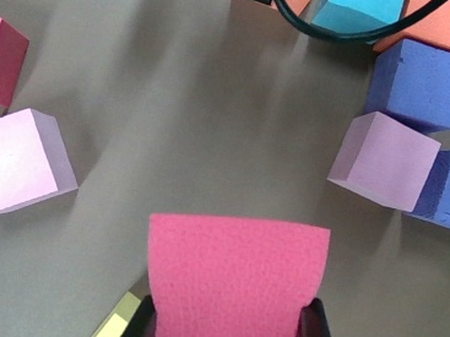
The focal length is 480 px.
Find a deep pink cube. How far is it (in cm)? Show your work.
Location: (233, 319)
Endpoints: (156, 319), (326, 328)
Span in the image = sqrt((326 - 156)^2 + (328 - 319)^2) = 170 px
Actual span ≈ 5.1 cm
Distance = focal length * actual span / span in the image = 480 * 5.1 / 170 = 14.4 cm
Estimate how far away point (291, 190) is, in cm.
42.3
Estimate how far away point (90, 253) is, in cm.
40.1
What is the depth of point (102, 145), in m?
0.404
